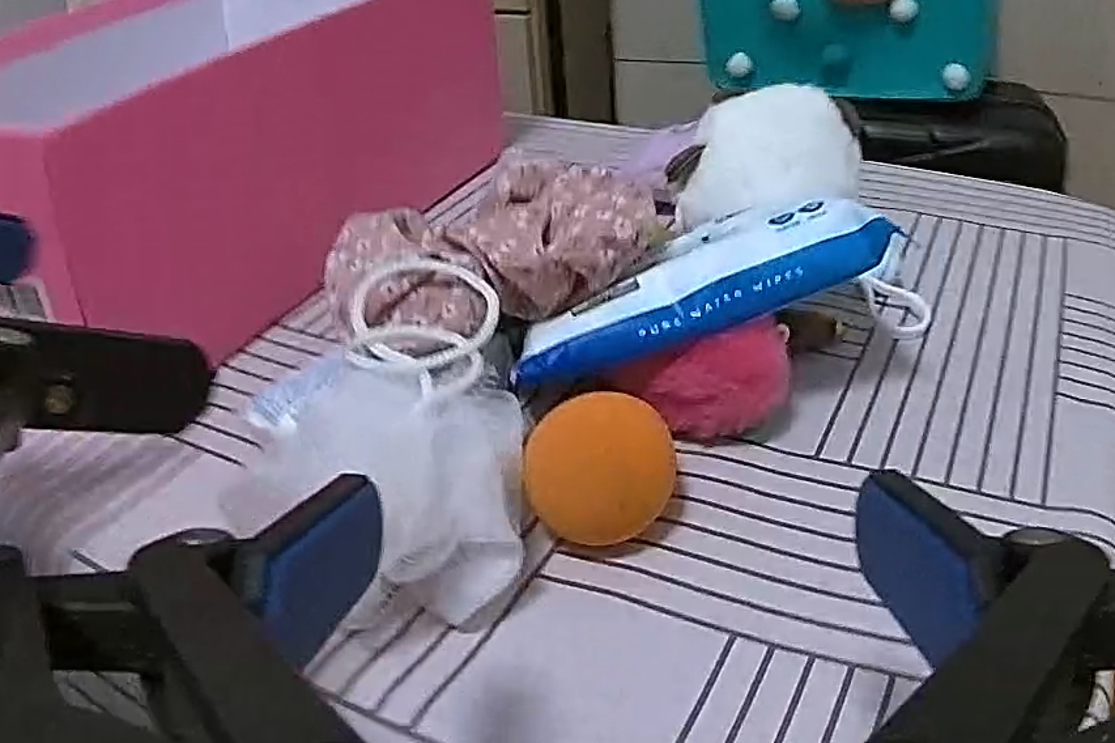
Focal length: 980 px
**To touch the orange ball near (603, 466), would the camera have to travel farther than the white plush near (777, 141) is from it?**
no

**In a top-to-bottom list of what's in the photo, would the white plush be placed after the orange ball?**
no

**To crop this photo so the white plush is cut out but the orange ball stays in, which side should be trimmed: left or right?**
right

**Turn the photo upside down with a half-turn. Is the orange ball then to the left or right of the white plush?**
right

